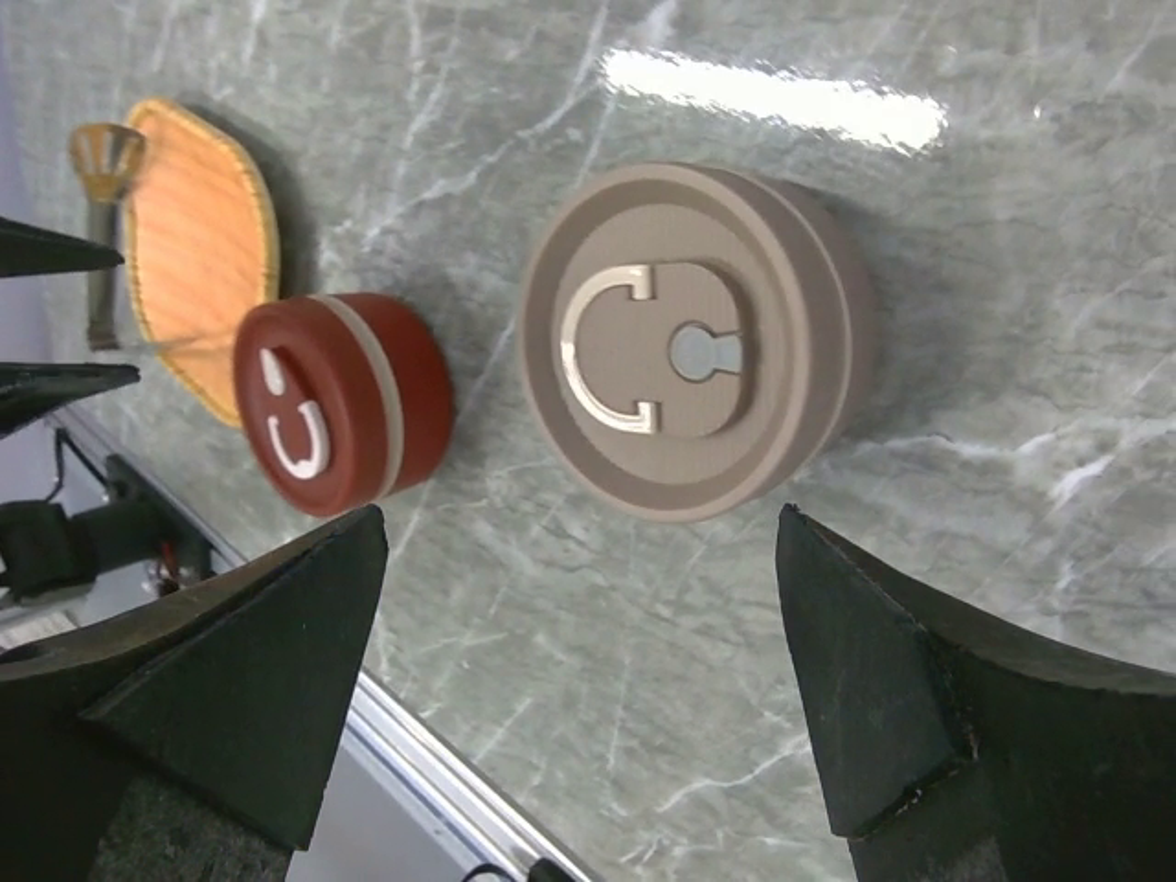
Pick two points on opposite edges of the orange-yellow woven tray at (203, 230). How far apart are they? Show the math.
Real size ≈ 20.0 cm
Opposite edges: (197, 116), (211, 410)
Apparent size = √((211 − 197)² + (410 − 116)²) = 294 px
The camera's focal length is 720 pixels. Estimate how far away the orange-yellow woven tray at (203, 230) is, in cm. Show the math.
Distance from the camera = focal length × real size / apparent size = 720 × 20.0 / 294 = 49.0 cm
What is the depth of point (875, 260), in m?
0.244
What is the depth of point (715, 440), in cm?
23.0
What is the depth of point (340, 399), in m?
0.343
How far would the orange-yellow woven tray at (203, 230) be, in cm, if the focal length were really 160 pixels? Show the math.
Distance from the camera = focal length × real size / apparent size = 160 × 20.0 / 294 = 10.9 cm
